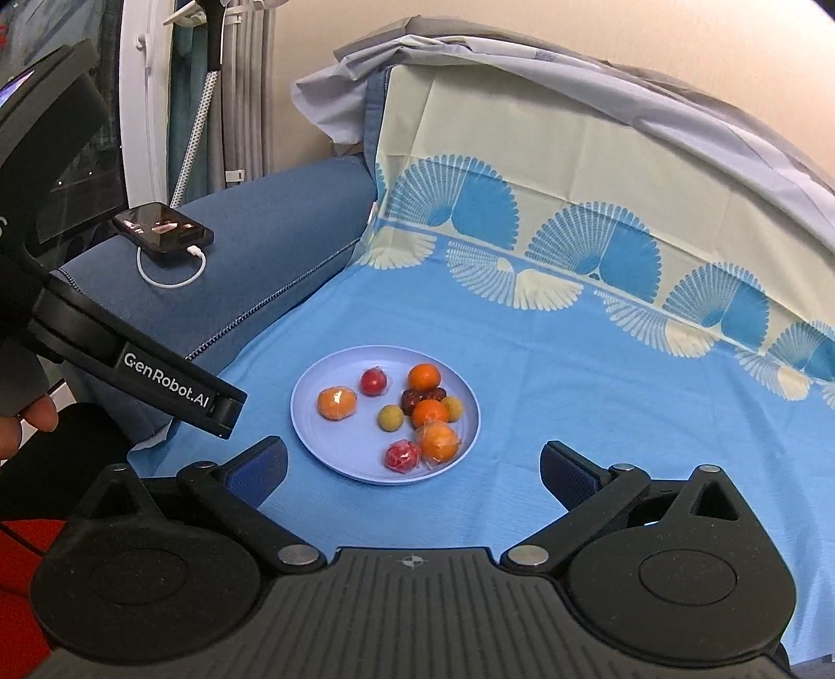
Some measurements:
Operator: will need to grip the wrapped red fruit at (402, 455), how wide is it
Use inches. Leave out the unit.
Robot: 1.2
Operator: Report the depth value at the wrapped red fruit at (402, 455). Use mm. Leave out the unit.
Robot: 346
